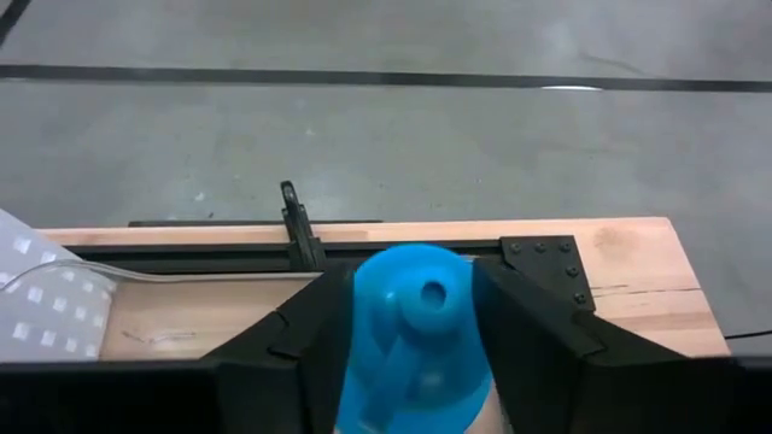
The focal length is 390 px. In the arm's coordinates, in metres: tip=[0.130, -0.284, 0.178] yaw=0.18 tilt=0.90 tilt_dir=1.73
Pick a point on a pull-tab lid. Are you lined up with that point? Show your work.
Pull-tab lid: at (416, 386)
Going straight down, the gripper lands at: (421, 280)
Gap right in the picture ≈ -0.002 m
Gap up in the picture ≈ -0.027 m
Picture right, in the arm's axes = (cos(yaw), sin(yaw)) = (cos(0.18), sin(0.18)) = (0.984, 0.179)
Picture up, in the arm's axes = (-sin(yaw), cos(yaw)) = (-0.179, 0.984)
Move = gap right × picture right + gap up × picture up = -0.002 × (0.984, 0.179) + (-0.027) × (-0.179, 0.984) = (0.003, -0.027) m
Target = tip + move = (0.130, -0.284) + (0.003, -0.027) = (0.133, -0.311) m
Distance to move = √(0.003² + (-0.027)²) = 0.027 m
Lined up (within 0.02 m)? 0.027 ≥ 0.02, so no
